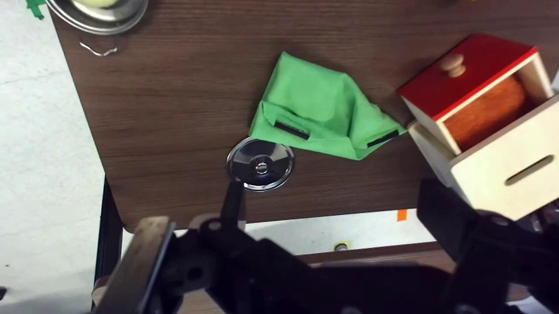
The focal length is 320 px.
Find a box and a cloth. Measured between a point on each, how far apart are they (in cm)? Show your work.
Box: at (493, 174), depth ≈ 36.4 cm
Cloth: at (321, 100), depth ≈ 39.6 cm
Offset in the image plane ≈ 21.2 cm
Depth offset = 39.6 − 36.4 = 3.2 cm
Straight-line distance = √(offset in the image plane² + depth offset²) = √(21.2² + 3.2²) = 21.4 cm
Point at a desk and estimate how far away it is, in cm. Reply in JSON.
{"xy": [183, 108], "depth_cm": 40.2}
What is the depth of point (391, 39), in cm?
38.6
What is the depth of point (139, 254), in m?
0.101
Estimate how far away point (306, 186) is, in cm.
49.4
